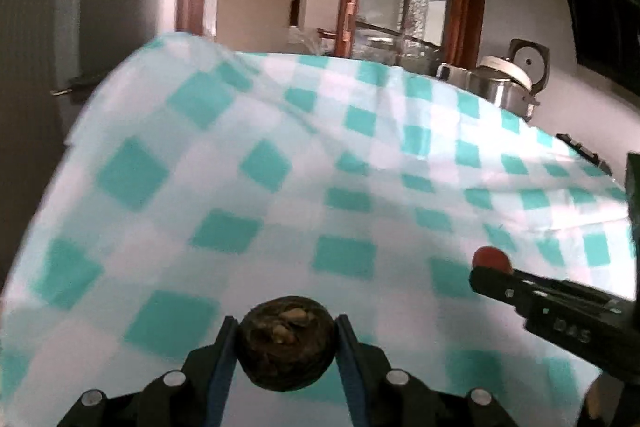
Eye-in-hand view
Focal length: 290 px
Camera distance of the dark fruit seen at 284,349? Approximately 10.2 cm.
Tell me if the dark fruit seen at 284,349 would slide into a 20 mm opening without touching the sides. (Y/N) N
